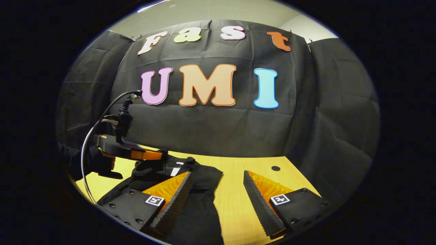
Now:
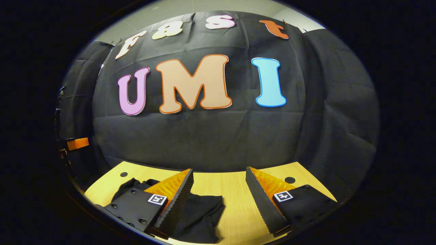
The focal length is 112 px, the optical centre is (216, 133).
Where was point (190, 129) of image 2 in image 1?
[203, 119]
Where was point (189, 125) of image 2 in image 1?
[202, 115]
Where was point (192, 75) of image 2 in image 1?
[207, 78]
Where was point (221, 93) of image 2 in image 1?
[227, 94]
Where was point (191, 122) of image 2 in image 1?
[202, 114]
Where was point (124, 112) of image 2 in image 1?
[145, 102]
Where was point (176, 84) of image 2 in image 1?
[194, 84]
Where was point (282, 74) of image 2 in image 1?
[278, 82]
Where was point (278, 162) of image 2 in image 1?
[267, 155]
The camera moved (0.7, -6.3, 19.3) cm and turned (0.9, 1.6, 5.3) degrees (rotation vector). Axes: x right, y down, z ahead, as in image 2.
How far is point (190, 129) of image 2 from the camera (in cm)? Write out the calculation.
In image 1: (203, 119)
Lens distortion: small
Corrected for the turn = (203, 119) rotated by (-0.9, -1.6, -5.3) degrees = (199, 122)
Disparity in x = 199 - 190 = 9 px, too small to triangulate
Estimated depth: about 51.2 cm
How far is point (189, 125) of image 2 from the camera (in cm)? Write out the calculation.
In image 1: (202, 115)
Lens distortion: small
Corrected for the turn = (202, 115) rotated by (-0.9, -1.6, -5.3) degrees = (197, 118)
Disparity in x = 197 - 189 = 8 px, too small to triangulate
Estimated depth: about 50.7 cm
